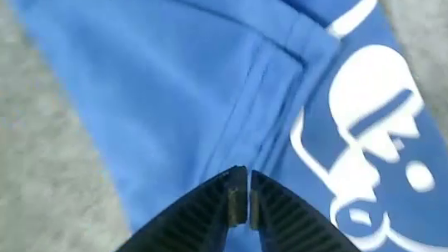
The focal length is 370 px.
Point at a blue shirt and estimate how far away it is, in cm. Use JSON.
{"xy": [158, 76], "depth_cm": 14.7}
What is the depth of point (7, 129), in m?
0.166
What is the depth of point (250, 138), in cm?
15.4
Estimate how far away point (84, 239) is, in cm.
19.3
